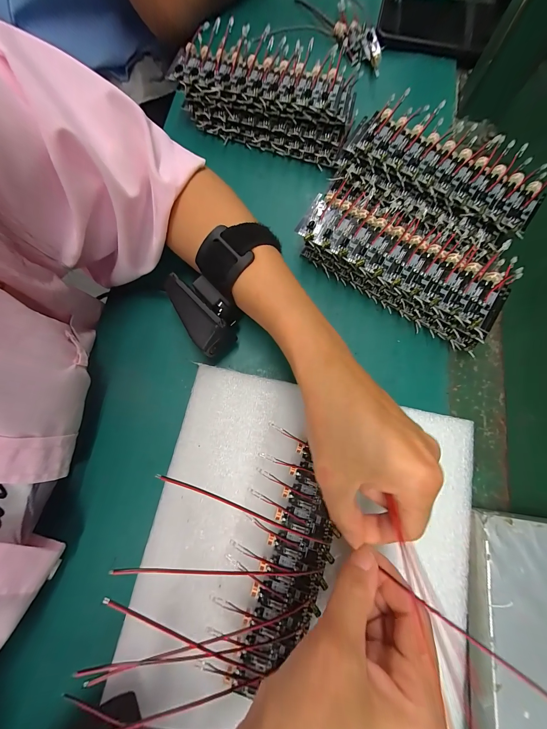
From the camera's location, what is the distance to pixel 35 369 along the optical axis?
0.160 metres

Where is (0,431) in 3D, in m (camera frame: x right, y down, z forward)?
(-0.150, 0.037, 0.146)

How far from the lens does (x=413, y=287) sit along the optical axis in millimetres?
204

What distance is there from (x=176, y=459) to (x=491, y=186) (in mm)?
346

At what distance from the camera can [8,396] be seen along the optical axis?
0.147 meters

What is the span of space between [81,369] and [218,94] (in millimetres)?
280

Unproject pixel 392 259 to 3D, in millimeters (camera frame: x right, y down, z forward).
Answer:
(95, -83, 211)

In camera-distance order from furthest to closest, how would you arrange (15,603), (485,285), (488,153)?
1. (488,153)
2. (485,285)
3. (15,603)

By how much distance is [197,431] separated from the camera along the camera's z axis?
20.4cm

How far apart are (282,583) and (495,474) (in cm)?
17.9

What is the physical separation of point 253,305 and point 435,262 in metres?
0.152

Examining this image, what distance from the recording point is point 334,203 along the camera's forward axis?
8.74 inches

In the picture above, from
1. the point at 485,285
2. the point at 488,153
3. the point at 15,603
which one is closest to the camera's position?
the point at 15,603

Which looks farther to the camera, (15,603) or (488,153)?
(488,153)

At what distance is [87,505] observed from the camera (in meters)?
0.205

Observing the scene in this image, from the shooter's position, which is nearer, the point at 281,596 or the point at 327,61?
the point at 281,596

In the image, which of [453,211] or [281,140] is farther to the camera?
[281,140]

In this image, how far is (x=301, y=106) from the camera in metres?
0.242

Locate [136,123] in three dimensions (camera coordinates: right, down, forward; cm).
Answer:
(-8.4, -14.7, 16.2)

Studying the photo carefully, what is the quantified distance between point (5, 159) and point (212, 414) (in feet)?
0.584

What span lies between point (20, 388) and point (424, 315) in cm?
28.7

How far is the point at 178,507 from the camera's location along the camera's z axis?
0.625ft

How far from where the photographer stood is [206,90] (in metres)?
0.250
